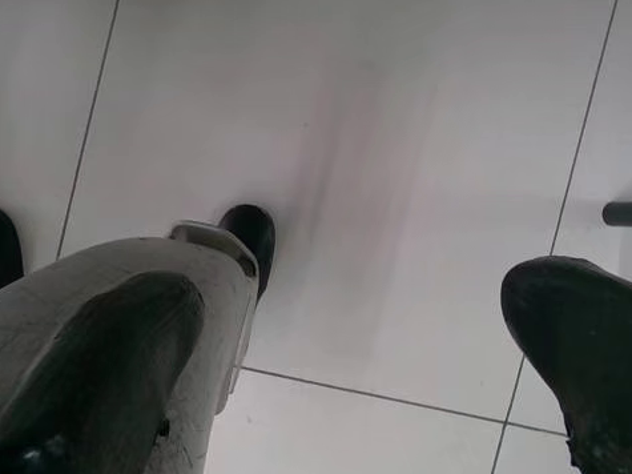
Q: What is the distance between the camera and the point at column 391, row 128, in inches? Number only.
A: 24.5
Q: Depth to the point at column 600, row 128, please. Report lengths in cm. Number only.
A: 65.4
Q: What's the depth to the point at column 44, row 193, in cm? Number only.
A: 58.1
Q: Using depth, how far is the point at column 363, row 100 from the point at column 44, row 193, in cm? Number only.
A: 37.0
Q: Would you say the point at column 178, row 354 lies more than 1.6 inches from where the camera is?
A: Yes
